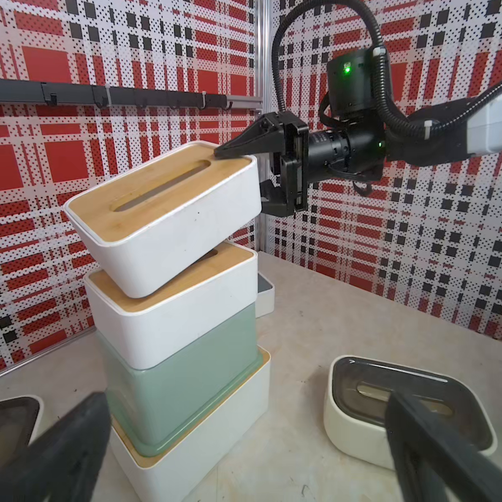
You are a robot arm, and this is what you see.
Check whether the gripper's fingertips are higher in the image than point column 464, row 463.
yes
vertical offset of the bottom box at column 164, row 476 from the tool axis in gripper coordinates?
0.257 metres down
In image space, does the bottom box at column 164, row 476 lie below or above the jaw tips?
below
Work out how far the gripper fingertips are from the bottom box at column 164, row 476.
0.291 metres
